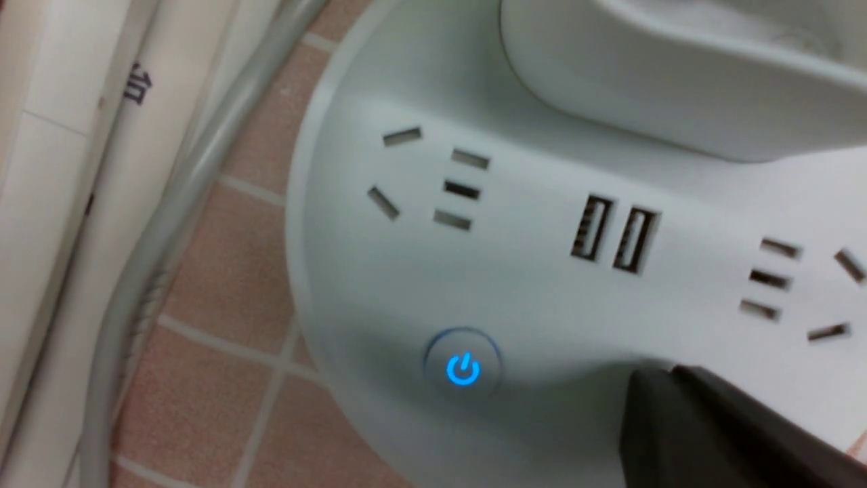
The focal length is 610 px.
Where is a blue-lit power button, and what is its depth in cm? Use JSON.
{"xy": [462, 360], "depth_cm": 12.4}
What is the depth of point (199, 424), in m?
0.160
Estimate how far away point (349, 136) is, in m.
0.122
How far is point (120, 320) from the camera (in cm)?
15.0
